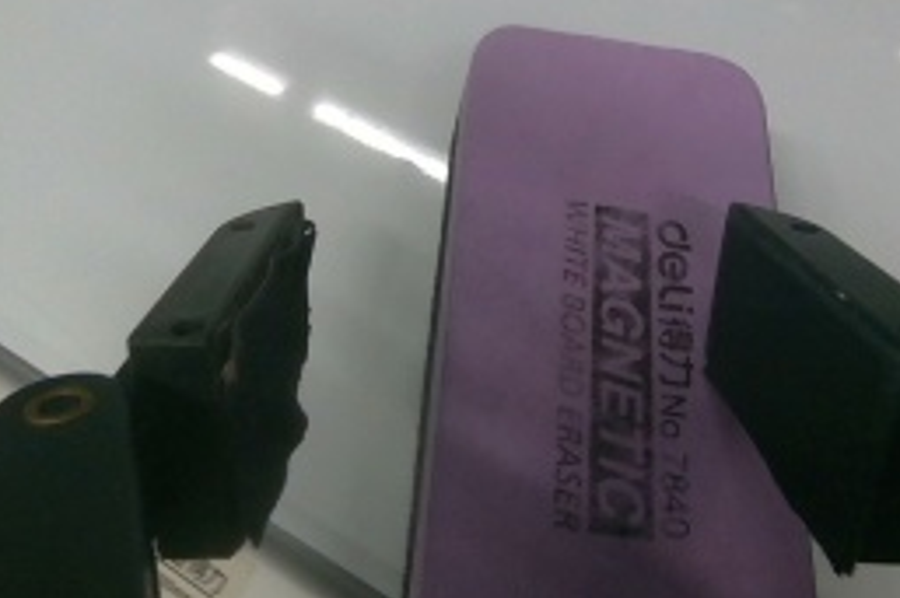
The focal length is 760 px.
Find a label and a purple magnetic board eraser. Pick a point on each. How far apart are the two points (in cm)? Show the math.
Label: pixel (625, 299), depth ≈ 11.5 cm
Purple magnetic board eraser: pixel (604, 526), depth ≈ 10.1 cm
Difference across the image ≈ 3.0 cm
Depth difference = 11.5 − 10.1 = 1.4 cm
Straight-line distance = √(difference across the image² + depth difference²) = √(3.0² + 1.4²) = 3.3 cm
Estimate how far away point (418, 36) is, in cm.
17.1
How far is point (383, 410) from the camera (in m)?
0.142
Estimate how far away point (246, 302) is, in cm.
7.5
